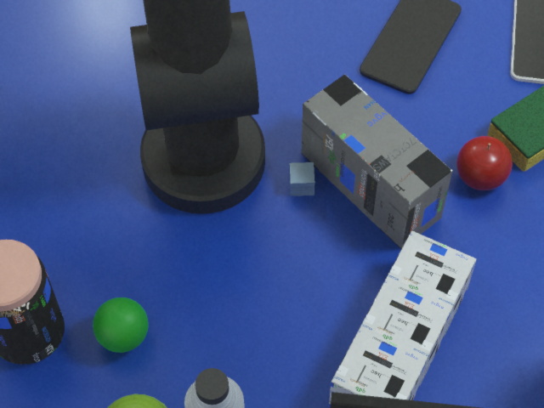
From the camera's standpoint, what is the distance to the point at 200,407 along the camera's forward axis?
1.06m

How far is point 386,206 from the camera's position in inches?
49.14

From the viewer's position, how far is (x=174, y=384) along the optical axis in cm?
120.3

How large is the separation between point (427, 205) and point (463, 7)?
1.111 feet

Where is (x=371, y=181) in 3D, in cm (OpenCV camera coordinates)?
(10.5, -2.4, 124.1)

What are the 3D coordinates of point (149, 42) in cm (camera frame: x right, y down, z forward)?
(-12.0, -15.8, 114.7)

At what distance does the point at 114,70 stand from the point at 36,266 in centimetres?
36.8

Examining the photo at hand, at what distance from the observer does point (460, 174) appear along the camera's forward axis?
1.30 metres

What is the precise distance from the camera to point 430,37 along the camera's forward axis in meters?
1.42

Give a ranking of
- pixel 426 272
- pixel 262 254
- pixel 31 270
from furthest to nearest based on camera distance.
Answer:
pixel 262 254
pixel 426 272
pixel 31 270

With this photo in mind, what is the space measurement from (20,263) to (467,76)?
59.1cm

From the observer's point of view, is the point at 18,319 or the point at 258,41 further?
the point at 258,41

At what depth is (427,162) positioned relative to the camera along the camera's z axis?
1222 mm

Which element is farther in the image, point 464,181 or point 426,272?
point 464,181

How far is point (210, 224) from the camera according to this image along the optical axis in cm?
130.0

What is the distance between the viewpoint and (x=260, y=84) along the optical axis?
1399 mm

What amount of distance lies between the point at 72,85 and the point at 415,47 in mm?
414
